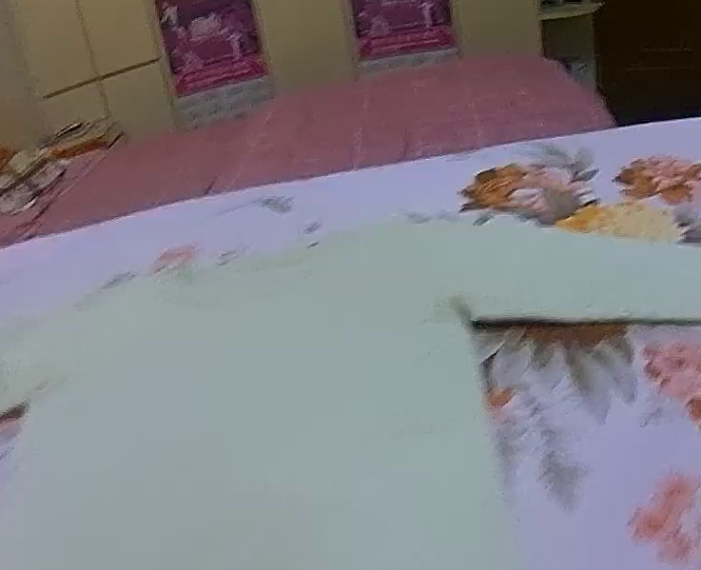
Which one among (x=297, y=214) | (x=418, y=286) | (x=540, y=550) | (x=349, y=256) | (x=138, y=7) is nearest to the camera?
(x=540, y=550)

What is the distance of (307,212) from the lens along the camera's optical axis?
0.725 meters

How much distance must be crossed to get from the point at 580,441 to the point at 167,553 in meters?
0.242

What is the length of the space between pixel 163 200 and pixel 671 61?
260.3cm

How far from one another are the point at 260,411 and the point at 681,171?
1.573 feet

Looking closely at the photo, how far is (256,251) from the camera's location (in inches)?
26.37

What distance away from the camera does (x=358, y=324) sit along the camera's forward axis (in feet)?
1.687

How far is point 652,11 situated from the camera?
302.5 centimetres

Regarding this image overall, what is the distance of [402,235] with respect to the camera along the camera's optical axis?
0.615 meters

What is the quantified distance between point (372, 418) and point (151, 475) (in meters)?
0.146

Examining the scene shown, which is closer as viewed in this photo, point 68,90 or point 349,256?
point 349,256

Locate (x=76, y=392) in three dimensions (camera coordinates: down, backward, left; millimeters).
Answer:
(75, -527, 219)

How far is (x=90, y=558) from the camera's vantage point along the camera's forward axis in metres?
0.374

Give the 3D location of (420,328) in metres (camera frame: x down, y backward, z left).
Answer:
(0.031, -0.495, -0.049)

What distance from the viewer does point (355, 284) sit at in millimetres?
557

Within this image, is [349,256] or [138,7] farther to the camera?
[138,7]

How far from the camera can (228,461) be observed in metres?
0.421

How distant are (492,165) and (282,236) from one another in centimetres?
23.9

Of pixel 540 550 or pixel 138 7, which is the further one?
pixel 138 7

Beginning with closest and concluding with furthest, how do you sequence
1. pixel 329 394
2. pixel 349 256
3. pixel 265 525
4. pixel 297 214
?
1. pixel 265 525
2. pixel 329 394
3. pixel 349 256
4. pixel 297 214

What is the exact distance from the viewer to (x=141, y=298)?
62.7cm

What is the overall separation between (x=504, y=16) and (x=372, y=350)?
252.0cm

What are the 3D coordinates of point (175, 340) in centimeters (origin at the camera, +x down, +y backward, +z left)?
(4.0, -55.3, 14.0)
